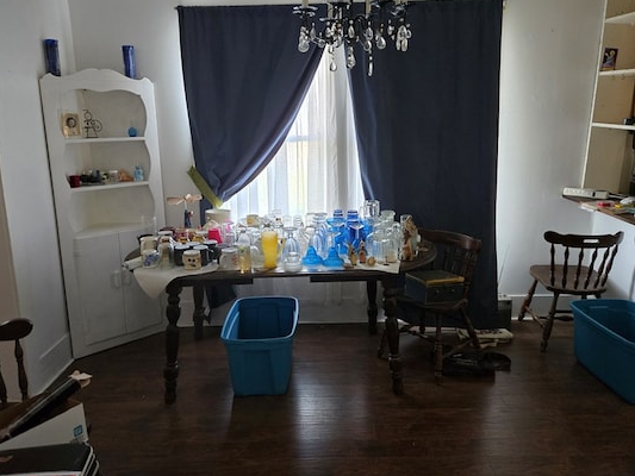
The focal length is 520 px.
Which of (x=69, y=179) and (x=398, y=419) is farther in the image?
(x=69, y=179)

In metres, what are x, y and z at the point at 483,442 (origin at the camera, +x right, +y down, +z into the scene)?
(0.82, 1.01, 2.59)

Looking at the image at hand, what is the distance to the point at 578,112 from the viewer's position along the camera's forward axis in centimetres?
370

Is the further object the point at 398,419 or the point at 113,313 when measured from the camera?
the point at 113,313

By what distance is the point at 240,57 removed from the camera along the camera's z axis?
352 cm

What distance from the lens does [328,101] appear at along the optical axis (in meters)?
3.69

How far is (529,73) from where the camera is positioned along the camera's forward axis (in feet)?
11.9

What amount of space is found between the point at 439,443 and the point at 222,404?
1201 millimetres

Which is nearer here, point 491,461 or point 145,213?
point 491,461

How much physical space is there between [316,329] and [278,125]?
1545mm

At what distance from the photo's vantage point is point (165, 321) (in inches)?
155

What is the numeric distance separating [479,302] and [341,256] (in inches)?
51.6

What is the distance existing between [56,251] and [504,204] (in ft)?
10.3

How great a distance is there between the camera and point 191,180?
3.80 meters

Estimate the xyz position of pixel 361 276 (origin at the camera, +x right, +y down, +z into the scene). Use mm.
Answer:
(243, 212, 2852)

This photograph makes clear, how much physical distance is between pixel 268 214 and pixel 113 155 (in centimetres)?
127

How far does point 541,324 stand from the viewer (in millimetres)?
3757

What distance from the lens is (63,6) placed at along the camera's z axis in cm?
348

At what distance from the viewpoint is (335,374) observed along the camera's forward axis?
10.7 ft

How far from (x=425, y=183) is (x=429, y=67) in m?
0.80

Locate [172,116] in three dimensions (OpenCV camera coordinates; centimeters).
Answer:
(-105, -88, 371)
